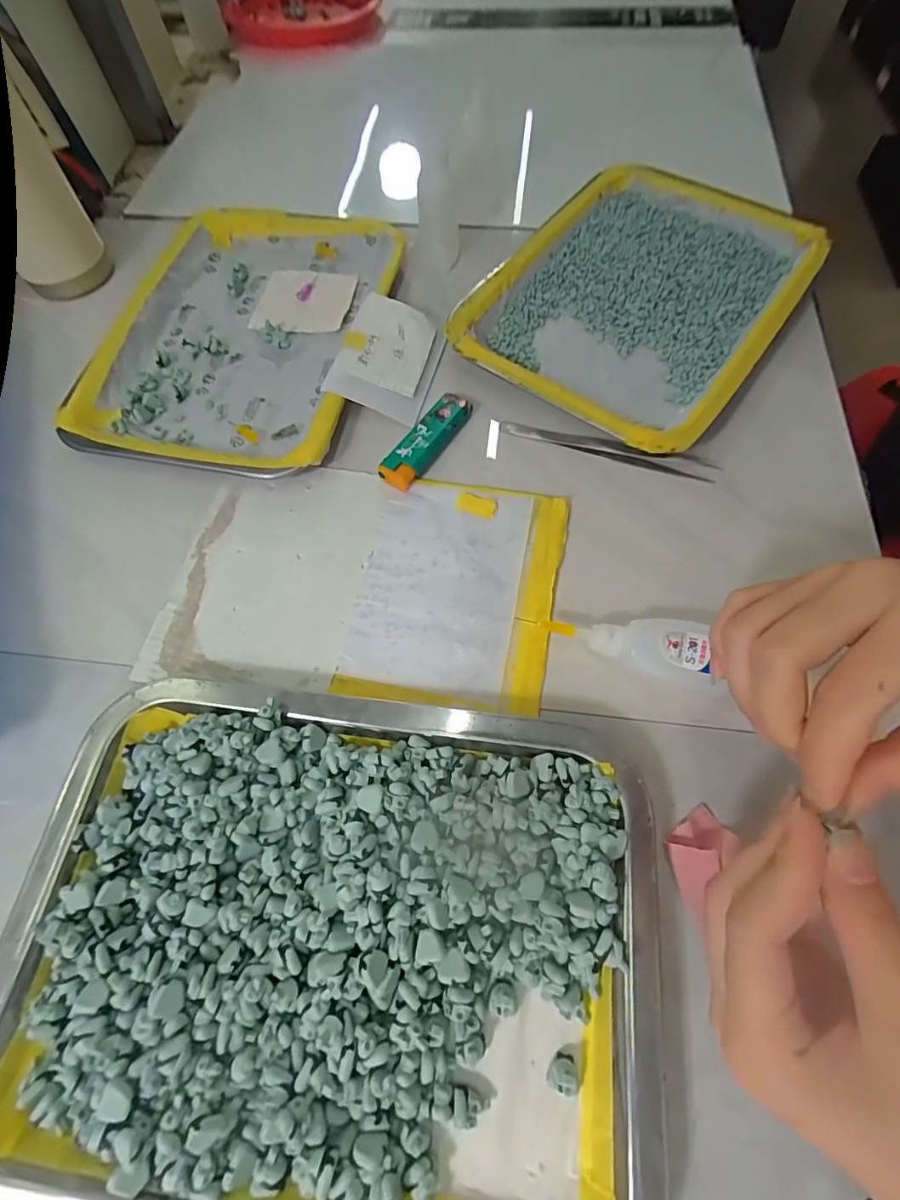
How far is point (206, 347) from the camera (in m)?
0.351
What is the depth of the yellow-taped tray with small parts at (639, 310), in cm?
35.9
